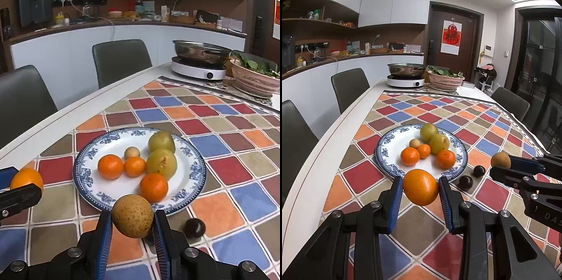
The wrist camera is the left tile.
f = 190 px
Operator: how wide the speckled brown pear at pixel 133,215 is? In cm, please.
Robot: 2.5 centimetres
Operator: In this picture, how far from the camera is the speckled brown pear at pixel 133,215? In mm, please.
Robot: 107 millimetres
